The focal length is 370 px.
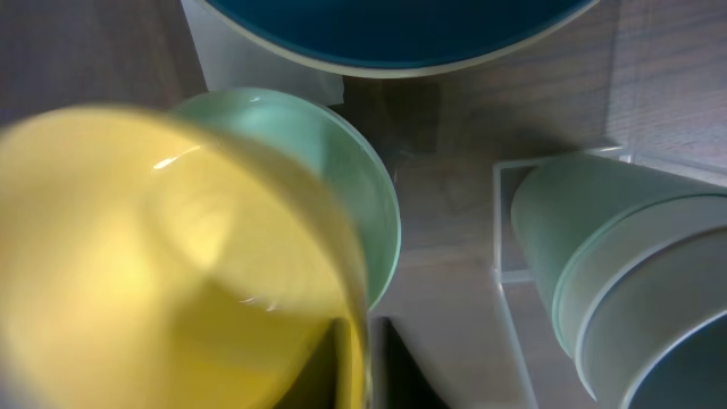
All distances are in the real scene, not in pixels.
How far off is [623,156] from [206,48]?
23.0cm

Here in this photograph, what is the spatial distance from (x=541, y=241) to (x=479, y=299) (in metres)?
0.087

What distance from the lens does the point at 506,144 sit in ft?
0.656

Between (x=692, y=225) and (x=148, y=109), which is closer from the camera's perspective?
(x=692, y=225)

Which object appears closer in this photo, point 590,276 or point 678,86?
point 590,276

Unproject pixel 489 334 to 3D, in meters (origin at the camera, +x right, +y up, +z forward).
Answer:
(0.084, -0.087, 0.249)

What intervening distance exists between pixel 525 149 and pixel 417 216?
0.230ft

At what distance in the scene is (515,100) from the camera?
0.191 metres

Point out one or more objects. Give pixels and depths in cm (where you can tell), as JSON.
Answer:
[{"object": "teal bowl", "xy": [397, 27]}, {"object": "mint cups", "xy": [615, 261], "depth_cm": 11.5}, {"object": "pale green bowl", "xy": [369, 199]}]

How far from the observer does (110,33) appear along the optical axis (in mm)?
194

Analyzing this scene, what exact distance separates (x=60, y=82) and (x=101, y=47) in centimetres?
3.5

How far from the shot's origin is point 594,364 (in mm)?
115

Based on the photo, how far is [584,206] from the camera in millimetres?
144

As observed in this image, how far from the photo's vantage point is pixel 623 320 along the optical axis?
107 mm

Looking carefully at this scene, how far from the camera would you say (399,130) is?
0.201 metres

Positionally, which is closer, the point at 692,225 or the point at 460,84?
the point at 692,225

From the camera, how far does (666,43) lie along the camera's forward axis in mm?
176

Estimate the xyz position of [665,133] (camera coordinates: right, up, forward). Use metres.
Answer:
(0.158, 0.038, 0.192)
